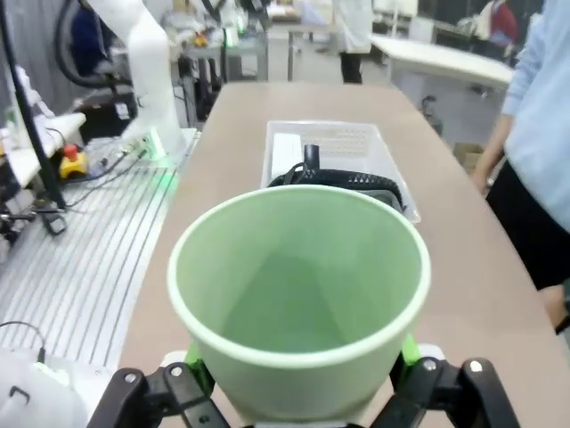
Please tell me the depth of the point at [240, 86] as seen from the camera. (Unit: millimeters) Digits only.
976
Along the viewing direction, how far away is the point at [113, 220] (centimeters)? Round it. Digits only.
70
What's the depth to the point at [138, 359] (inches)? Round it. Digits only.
13
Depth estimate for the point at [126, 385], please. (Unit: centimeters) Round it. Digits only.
9
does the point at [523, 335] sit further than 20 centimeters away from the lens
Yes.
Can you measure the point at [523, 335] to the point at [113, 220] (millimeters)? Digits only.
839
